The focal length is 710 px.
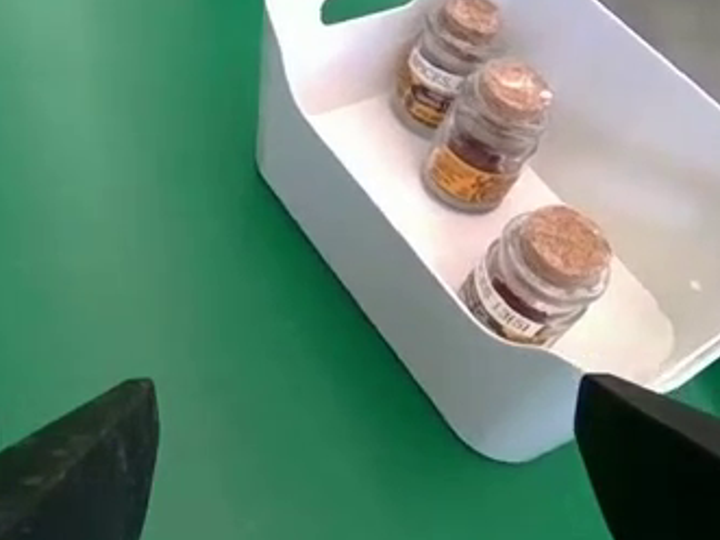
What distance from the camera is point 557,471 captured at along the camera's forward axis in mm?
263

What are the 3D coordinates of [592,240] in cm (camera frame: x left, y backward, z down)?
(-7.8, -24.8, -1.0)

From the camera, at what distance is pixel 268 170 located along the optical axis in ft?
0.98

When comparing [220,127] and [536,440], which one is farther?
[220,127]

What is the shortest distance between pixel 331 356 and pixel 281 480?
0.05 m

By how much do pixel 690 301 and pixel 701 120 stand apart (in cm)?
7.5

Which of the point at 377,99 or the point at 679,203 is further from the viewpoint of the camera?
the point at 377,99

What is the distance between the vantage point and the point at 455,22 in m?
0.31

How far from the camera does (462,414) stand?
9.83 inches

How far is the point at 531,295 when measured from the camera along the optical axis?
0.25 metres

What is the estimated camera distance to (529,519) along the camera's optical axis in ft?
0.82

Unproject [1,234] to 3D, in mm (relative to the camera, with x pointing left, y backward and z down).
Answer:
(137, -258, -14)

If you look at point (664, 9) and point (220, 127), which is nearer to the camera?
point (220, 127)

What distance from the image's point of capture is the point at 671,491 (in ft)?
0.28

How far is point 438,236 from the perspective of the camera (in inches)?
12.26

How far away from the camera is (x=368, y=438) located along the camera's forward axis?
9.86 inches

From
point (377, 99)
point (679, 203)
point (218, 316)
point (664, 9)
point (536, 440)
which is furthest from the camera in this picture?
point (664, 9)

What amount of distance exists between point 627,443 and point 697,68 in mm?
2344

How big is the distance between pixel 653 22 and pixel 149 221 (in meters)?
2.31

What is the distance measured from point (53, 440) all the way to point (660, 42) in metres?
2.41

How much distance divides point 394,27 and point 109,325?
180 millimetres

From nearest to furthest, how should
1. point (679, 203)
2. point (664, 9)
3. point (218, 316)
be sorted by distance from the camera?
1. point (218, 316)
2. point (679, 203)
3. point (664, 9)

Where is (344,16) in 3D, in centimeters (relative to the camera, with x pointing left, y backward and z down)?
(0.9, -39.5, -13.8)
